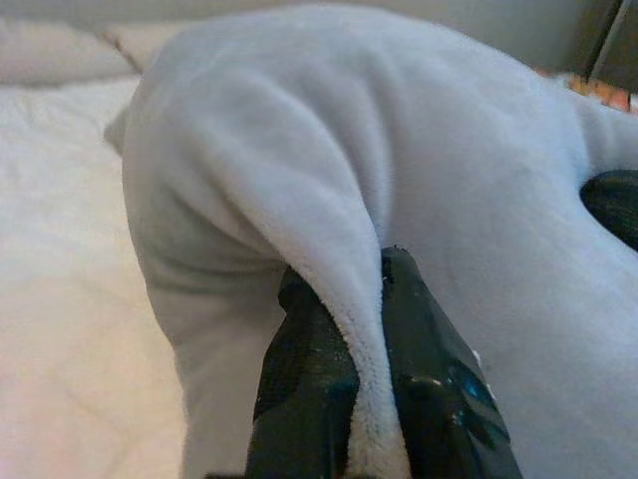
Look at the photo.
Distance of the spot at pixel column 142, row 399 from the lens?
The spot at pixel column 142, row 399 sits about 31.8 centimetres away.

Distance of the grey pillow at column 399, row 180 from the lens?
The grey pillow at column 399, row 180 sits about 9.9 centimetres away.

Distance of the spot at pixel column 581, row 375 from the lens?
The spot at pixel column 581, row 375 sits about 7.6 centimetres away.

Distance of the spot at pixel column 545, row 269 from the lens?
The spot at pixel column 545, row 269 sits about 8.8 centimetres away.

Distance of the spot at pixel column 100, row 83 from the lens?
The spot at pixel column 100, row 83 sits about 94.7 centimetres away.

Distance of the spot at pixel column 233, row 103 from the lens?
The spot at pixel column 233, row 103 sits about 9.2 centimetres away.

